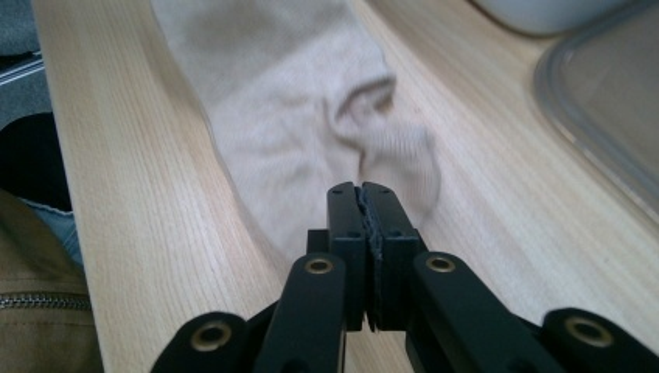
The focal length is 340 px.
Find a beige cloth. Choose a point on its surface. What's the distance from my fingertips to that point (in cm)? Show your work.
Where the fingertips would meet: at (355, 206), depth ≈ 11.2 cm
Beige cloth: at (280, 58), depth ≈ 16.5 cm
Forward = object depth - fingertip depth = 16.5 - 11.2 = 5.3 cm
Right of the fingertips ≈ -3.3 cm
Down from the fingertips ≈ -6.9 cm
Straight-line distance = √(forward² + right² + down²) = √(5.3² + (-3.3)² + (-6.9)²) = 9.3 cm
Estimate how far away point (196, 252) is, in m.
0.138
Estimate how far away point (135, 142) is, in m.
0.162
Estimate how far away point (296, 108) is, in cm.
15.3
